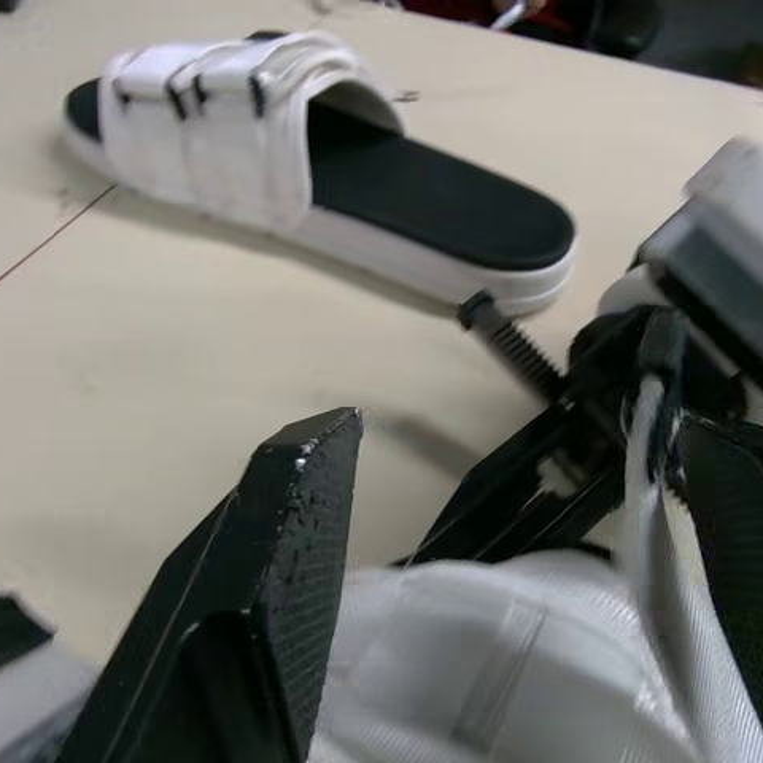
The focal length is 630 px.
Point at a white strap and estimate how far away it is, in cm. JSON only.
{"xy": [201, 120], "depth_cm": 25.5}
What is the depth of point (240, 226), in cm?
28.0
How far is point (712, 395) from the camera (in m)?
0.136
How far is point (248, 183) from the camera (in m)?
0.265
